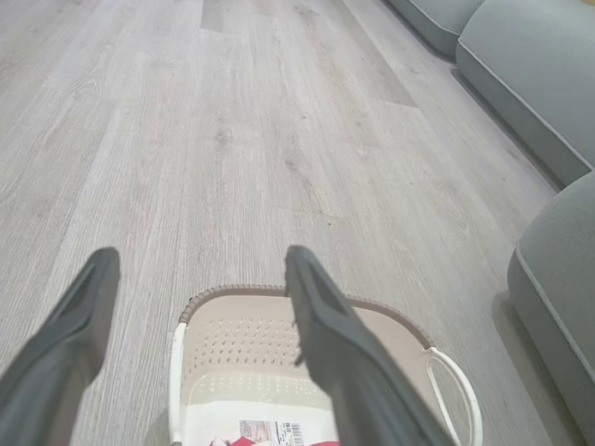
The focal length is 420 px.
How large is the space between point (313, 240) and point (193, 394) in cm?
38.9

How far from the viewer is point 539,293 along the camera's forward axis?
717 mm

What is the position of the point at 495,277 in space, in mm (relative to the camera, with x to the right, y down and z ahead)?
(383, 107, 913)

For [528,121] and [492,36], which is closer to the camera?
[528,121]

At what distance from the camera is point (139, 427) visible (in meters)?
0.482

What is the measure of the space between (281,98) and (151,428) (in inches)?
37.95

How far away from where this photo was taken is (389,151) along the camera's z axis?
1177 millimetres

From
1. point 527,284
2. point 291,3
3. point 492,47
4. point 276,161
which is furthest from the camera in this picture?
point 291,3

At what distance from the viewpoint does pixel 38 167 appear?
0.721m

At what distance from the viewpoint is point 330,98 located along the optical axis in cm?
132.5

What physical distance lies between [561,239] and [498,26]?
3.816 ft

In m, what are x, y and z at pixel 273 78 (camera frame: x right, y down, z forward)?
(-0.078, -0.459, 1.315)

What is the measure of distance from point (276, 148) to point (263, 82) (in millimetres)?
363

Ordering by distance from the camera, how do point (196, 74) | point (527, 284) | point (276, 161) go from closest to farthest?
point (527, 284)
point (276, 161)
point (196, 74)

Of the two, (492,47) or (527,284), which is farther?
(492,47)

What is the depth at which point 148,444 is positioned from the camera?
1.553 ft

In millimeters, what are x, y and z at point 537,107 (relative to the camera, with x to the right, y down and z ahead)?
(693, -343, 1354)

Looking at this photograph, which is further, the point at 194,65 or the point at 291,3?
the point at 291,3

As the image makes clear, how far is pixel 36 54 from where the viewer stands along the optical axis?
3.304ft

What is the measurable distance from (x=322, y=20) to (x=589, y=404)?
1.758 metres

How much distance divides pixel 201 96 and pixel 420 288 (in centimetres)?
72.3

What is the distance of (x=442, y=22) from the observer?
1871 mm

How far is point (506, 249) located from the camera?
39.25 inches
